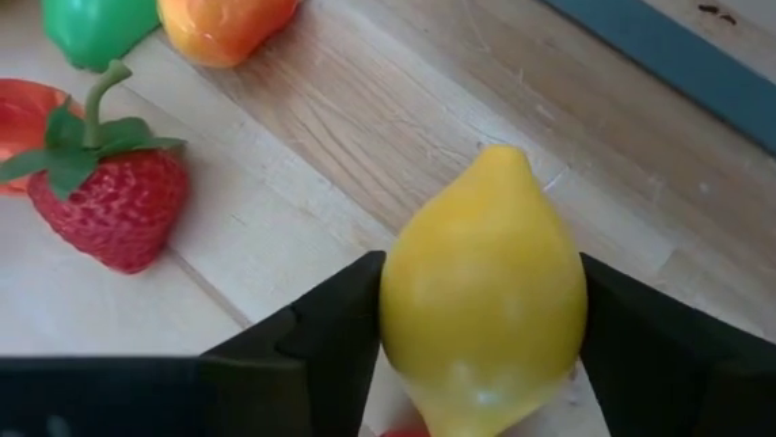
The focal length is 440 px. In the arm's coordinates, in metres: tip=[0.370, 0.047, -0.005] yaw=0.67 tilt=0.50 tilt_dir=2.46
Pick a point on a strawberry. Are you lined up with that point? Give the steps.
Strawberry: pixel (110, 206)
Where the gripper would land: (477, 268)
Offset right in the picture ≈ -0.085 m
Offset up in the picture ≈ 0.015 m
Picture right, in the arm's axes = (cos(yaw), sin(yaw)) = (cos(0.67), sin(0.67)) = (0.784, 0.621)
Picture up, in the arm's axes = (-sin(yaw), cos(yaw)) = (-0.621, 0.784)
Move = offset right × picture right + offset up × picture up = -0.085 × (0.784, 0.621) + 0.015 × (-0.621, 0.784) = (-0.076, -0.041) m
Target = tip + move = (0.370, 0.047) + (-0.076, -0.041) = (0.294, 0.006) m
Length of the move = √((-0.076)² + (-0.041)²) = 0.086 m
Lined up (within 0.02 m)? 0.086 ≥ 0.02, so no
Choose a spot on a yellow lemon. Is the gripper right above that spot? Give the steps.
Yellow lemon: pixel (482, 289)
Where the gripper would land: (477, 268)
Offset right in the picture ≈ 0.002 m
Offset up in the picture ≈ -0.003 m
Picture right, in the arm's axes = (cos(yaw), sin(yaw)) = (cos(0.67), sin(0.67)) = (0.784, 0.621)
Picture up, in the arm's axes = (-sin(yaw), cos(yaw)) = (-0.621, 0.784)
Move = offset right × picture right + offset up × picture up = 0.002 × (0.784, 0.621) + (-0.003) × (-0.621, 0.784) = (0.003, -0.001) m
Target = tip + move = (0.370, 0.047) + (0.003, -0.001) = (0.373, 0.046) m
Length of the move = √(0.003² + (-0.001)²) = 0.003 m
Lined up (within 0.02 m)? 0.003 < 0.02, so yes
